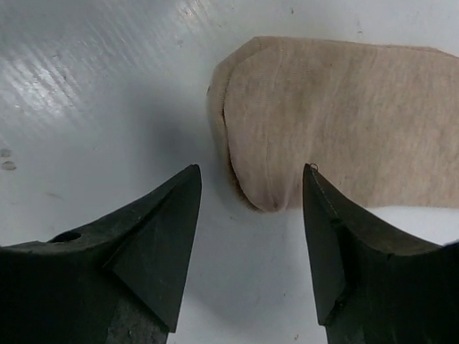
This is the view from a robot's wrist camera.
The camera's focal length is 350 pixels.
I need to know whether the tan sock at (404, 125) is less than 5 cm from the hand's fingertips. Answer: no
